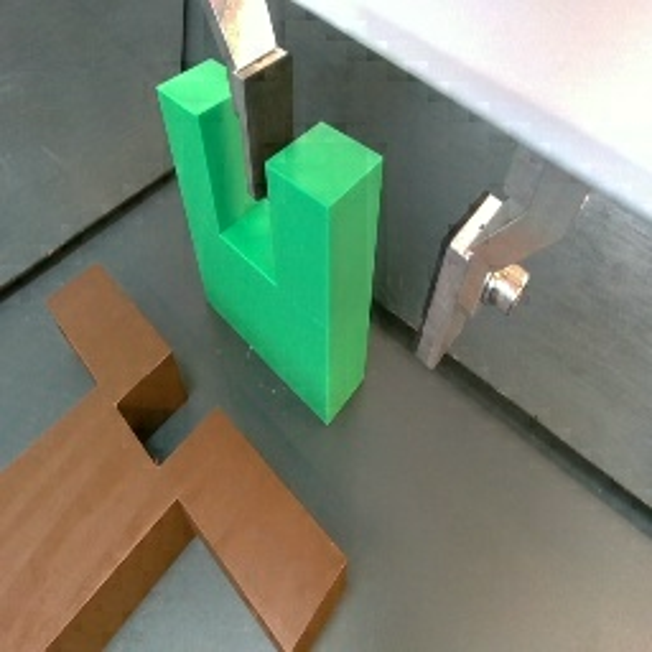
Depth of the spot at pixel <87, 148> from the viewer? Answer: 275 mm
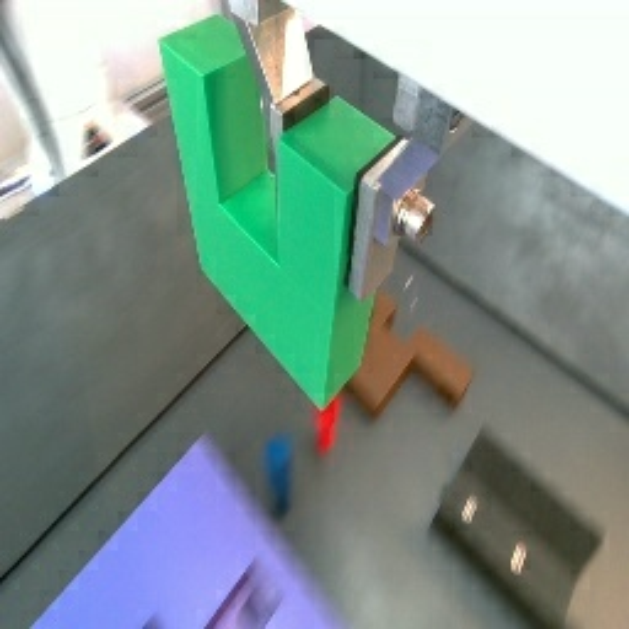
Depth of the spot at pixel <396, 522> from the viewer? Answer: 379 mm
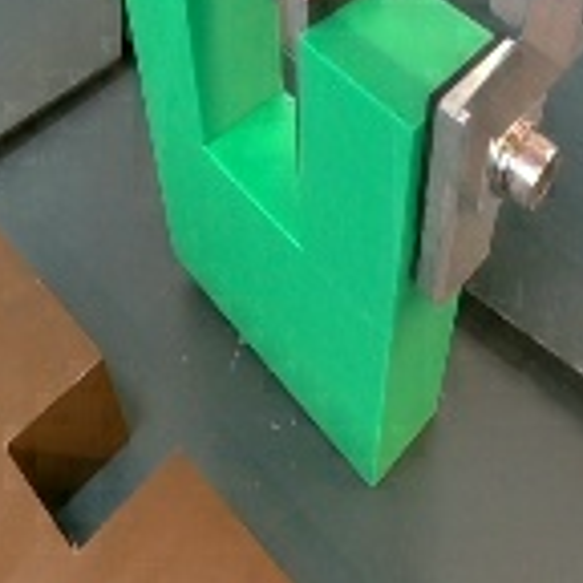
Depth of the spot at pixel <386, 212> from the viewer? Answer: 136 mm
